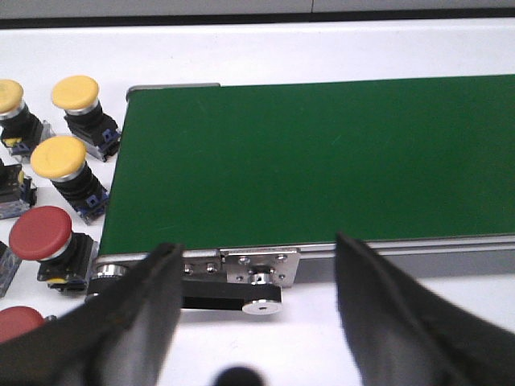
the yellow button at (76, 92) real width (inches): 1.4
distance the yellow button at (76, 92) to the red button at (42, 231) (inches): 5.0
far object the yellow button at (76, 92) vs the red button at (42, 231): yellow button
